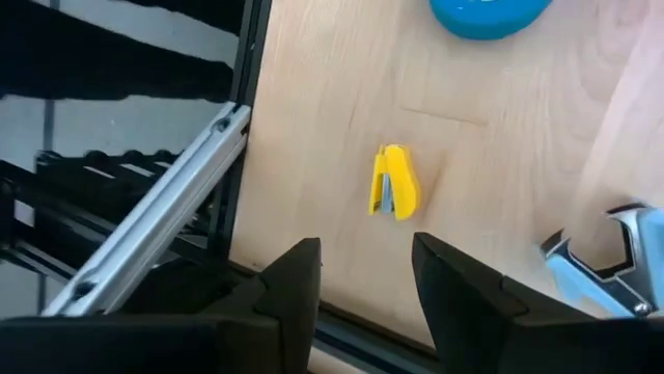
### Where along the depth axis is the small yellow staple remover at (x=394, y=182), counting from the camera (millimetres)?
About 176 millimetres from the camera.

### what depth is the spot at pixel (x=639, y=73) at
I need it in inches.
Its depth is about 5.7 inches.

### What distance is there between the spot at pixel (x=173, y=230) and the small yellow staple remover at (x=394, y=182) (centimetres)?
Somewhere around 13.2 centimetres.

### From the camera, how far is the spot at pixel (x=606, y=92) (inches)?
Roughly 5.9 inches.

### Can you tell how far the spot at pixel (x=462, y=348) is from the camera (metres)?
The spot at pixel (x=462, y=348) sits about 0.073 metres away.

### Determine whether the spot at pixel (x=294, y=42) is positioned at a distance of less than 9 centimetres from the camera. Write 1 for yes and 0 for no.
0

